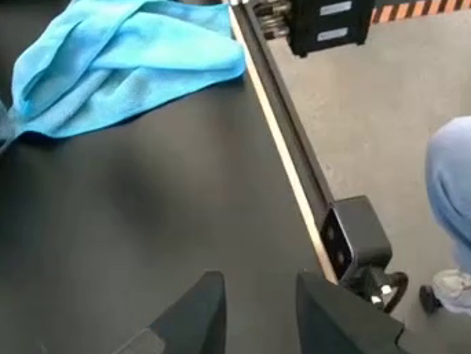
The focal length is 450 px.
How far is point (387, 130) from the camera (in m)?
1.40
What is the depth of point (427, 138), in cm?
137.0
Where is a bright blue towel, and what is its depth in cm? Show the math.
Location: (132, 48)
Edge pixels: (13, 80), (206, 5)
Apparent size = sqrt((206 - 13)**2 + (80 - 5)**2) = 207 px
True size ~ 20.5 cm
Depth = focal length * true size / apparent size = 450 * 20.5 / 207 = 44.6 cm
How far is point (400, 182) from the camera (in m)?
1.30
